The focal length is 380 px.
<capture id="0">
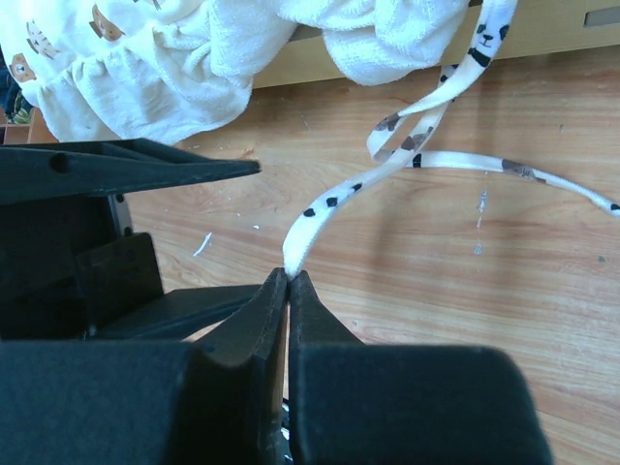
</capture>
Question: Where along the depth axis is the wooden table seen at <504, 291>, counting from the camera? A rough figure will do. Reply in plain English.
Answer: From the lens, the wooden table seen at <504, 291> is about 236 millimetres away.

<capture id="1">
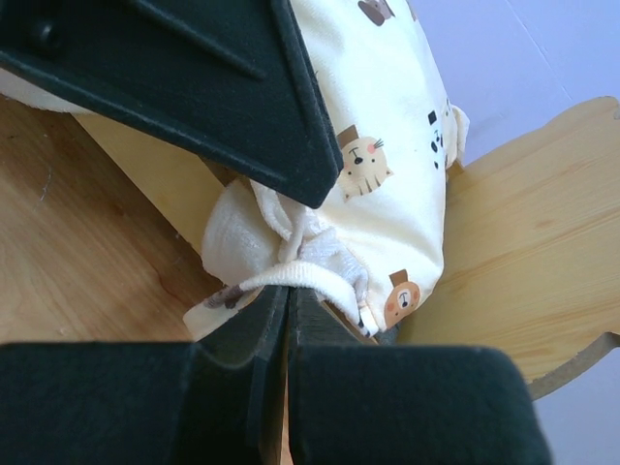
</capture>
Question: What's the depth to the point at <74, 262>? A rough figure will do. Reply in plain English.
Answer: From the viewpoint of this photo, the point at <74, 262> is 216 millimetres away.

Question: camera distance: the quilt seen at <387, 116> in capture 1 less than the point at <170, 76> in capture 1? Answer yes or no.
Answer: No

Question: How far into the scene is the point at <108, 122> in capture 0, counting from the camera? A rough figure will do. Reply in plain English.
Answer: Measured from the camera, the point at <108, 122> in capture 0 is 332 millimetres away.

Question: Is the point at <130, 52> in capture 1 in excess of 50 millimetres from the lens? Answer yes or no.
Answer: Yes

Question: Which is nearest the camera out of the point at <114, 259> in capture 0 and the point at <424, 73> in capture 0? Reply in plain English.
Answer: From the camera's viewpoint, the closer of the point at <114, 259> in capture 0 and the point at <424, 73> in capture 0 is the point at <114, 259> in capture 0.

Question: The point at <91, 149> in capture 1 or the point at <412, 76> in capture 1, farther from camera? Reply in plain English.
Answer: From the camera's viewpoint, the farther of the point at <91, 149> in capture 1 and the point at <412, 76> in capture 1 is the point at <91, 149> in capture 1.

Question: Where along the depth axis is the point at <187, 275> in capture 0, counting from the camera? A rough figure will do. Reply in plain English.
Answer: The depth of the point at <187, 275> in capture 0 is 391 millimetres.

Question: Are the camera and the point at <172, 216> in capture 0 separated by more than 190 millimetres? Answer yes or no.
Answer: Yes

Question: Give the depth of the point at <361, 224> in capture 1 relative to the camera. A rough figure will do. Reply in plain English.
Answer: The camera sees the point at <361, 224> in capture 1 at a depth of 179 millimetres.

